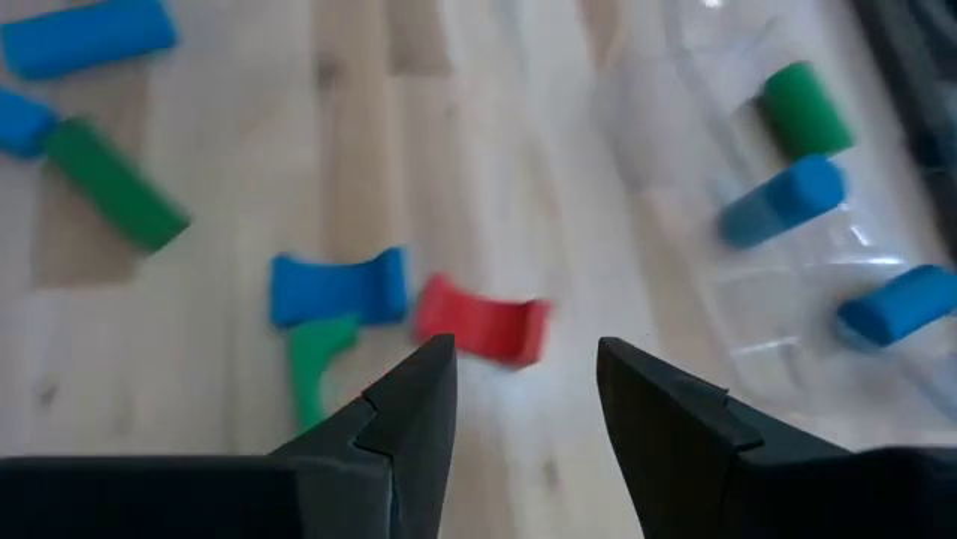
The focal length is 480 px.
Suppose the picture is drawn on a screen starting at its top row. Which shows up first, the blue cylinder at (802, 193) or the blue block at (317, 291)?
the blue cylinder

One person says the green block at (108, 177) is left of the blue block at (317, 291) in the camera view; another says right. Which word did the mistaken person use: right or left?
right

To wedge a folded napkin into the gap between the blue block at (317, 291) and the blue cylinder at (802, 193), which side of the blue block at (317, 291) should it go against, from the camera's view: right or left?
right

Which half, top or bottom, does the green block at (108, 177) occupy after the frame is given a three-quarter turn clockwise?
bottom

Which side of the blue cylinder at (802, 193) do I put my fingers on to slide it closer to the gripper, left or right, in the camera view?
right

